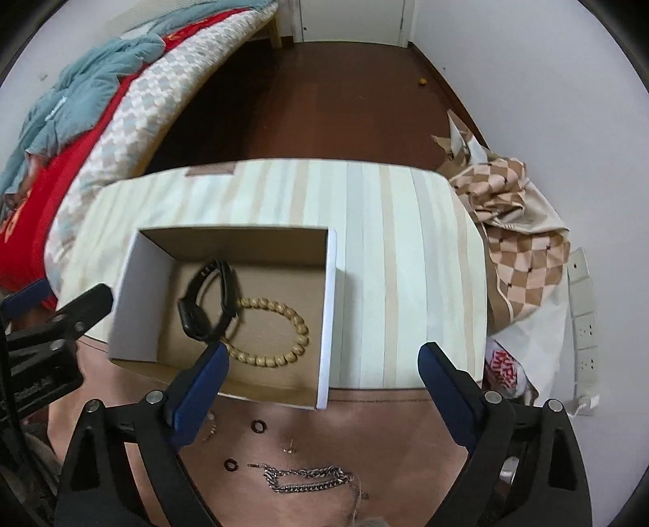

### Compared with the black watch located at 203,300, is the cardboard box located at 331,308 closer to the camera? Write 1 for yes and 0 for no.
1

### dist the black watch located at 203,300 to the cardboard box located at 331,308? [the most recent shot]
approx 5.6 inches

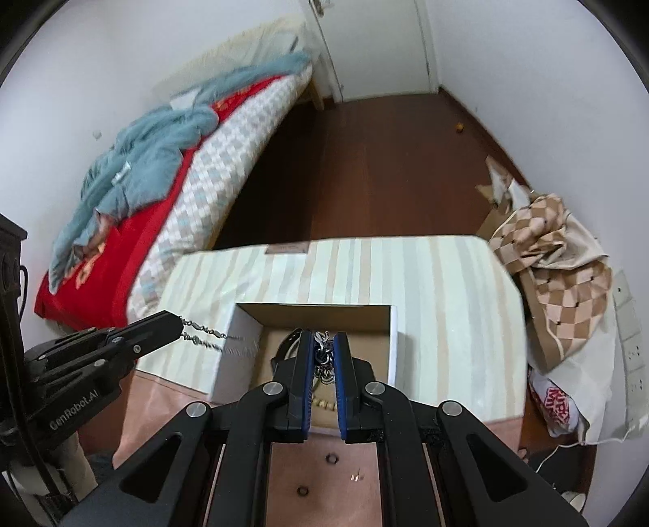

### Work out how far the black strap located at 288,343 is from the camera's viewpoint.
Depth: 11.2 inches.

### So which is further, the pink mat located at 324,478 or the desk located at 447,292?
The desk lies farther out.

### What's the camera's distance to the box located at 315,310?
About 9.9 inches from the camera.

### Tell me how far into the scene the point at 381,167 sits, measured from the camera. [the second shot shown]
About 45.1 inches.

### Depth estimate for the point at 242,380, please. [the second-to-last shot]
The depth is 7.9 inches.

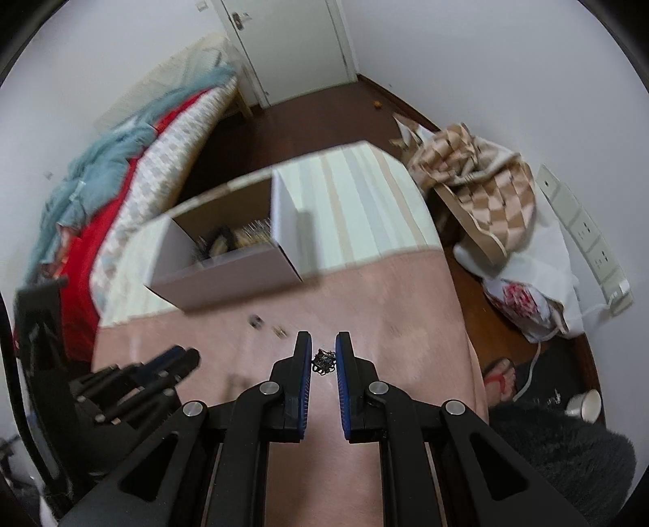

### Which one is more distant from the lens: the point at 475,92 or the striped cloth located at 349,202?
Looks like the point at 475,92.

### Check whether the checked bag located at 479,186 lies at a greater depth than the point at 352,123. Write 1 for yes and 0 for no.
0

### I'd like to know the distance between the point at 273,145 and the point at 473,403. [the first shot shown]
I'd say 40.6 inches.

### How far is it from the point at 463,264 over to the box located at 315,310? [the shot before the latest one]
Close to 7.9 inches.

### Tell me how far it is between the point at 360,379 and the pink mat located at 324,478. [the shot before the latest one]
Approximately 8.6 inches.

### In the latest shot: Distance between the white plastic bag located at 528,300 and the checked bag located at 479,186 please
I get 13.6 inches.

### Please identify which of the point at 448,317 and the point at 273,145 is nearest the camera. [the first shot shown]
The point at 448,317, I think.

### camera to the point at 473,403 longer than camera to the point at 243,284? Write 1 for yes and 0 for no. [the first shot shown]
0

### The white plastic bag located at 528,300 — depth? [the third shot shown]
I'd say 16.2 inches.

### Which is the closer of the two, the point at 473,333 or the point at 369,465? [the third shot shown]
The point at 369,465 is in front.

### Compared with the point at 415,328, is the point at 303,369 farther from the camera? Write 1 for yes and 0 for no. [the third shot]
0

